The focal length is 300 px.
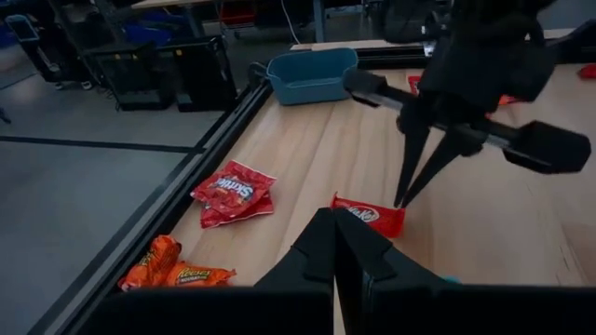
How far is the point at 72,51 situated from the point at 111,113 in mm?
1139

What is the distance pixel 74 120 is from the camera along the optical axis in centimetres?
277.2

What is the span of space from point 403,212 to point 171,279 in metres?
0.23

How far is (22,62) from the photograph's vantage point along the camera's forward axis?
4.01 metres

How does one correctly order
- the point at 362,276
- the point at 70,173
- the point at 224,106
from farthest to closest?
the point at 224,106 > the point at 70,173 > the point at 362,276

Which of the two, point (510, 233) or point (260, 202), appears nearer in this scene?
point (510, 233)

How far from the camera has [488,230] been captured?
282 mm

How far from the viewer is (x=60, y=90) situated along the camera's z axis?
349.5 centimetres

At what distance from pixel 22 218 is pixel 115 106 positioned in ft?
4.76

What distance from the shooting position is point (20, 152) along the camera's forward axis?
241.9cm

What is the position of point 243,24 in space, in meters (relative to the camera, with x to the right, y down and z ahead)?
(-0.611, -1.577, 3.250)

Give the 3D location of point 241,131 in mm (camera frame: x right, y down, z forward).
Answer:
(-94, -62, 487)

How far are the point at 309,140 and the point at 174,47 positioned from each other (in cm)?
224.9

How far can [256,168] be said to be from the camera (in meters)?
0.41

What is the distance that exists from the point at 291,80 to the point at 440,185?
1.182 ft

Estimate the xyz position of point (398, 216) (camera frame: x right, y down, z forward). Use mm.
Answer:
(98, 46, 301)

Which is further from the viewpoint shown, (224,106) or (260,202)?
(224,106)

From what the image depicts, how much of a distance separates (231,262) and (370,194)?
6.55 inches

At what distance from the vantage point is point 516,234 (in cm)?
27.4

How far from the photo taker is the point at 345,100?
1.714 feet

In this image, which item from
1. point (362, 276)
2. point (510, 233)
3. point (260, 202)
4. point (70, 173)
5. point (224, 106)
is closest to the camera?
point (362, 276)

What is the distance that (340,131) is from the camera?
44.9 centimetres

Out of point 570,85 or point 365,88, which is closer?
point 365,88
